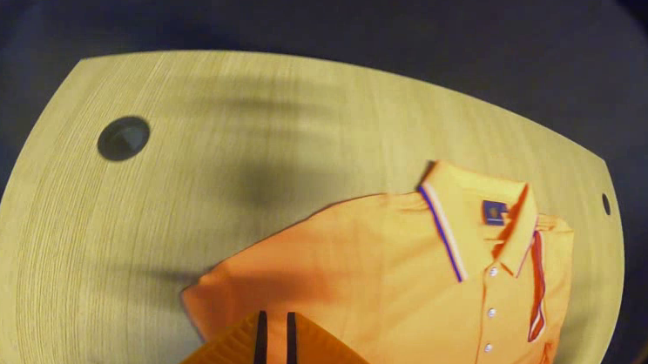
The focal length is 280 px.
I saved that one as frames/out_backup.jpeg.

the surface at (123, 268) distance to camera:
5.9 in
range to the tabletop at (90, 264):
5.6 in
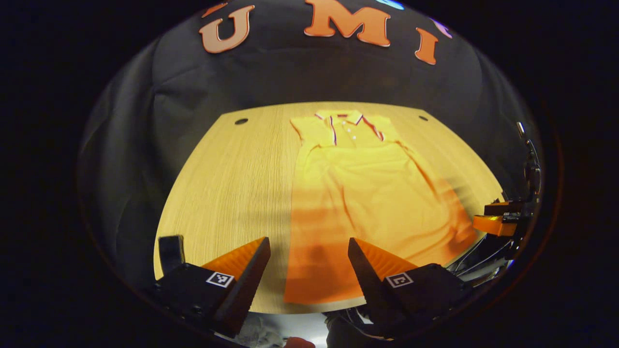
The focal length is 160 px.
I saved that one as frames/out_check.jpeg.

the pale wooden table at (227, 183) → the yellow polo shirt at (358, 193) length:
11.3 in
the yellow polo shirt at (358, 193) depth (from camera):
11.7 in
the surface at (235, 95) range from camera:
23.3 in
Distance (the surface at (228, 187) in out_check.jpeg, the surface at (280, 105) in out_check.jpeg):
22.8 in
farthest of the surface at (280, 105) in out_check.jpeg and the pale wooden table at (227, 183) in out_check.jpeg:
The surface at (280, 105) in out_check.jpeg
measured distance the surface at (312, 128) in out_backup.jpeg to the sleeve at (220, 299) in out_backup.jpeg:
6.7 in
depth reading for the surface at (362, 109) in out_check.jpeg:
25.2 in
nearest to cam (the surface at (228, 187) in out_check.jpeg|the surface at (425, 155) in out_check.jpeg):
The surface at (228, 187) in out_check.jpeg
